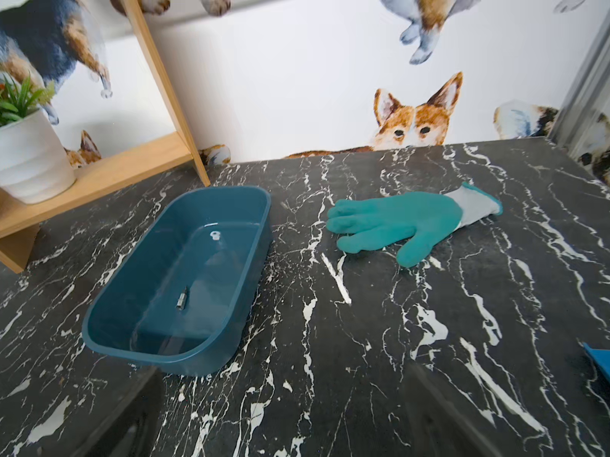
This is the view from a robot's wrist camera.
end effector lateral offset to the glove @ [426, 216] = right 7.4 inches
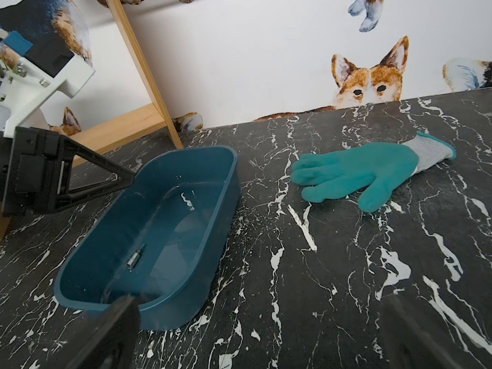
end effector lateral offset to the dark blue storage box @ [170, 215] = left 5.7 inches
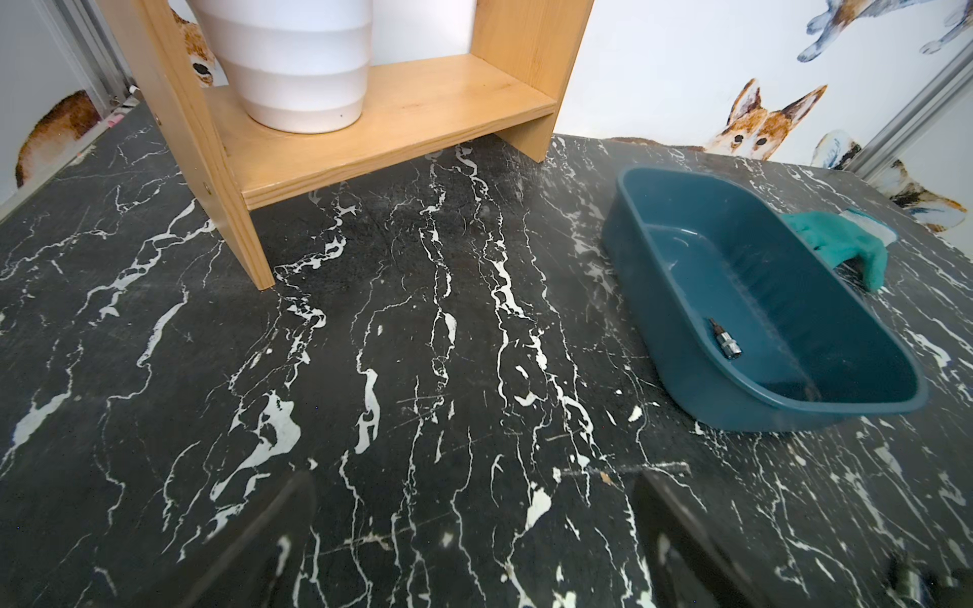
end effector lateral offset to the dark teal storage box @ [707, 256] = right 10.1 inches
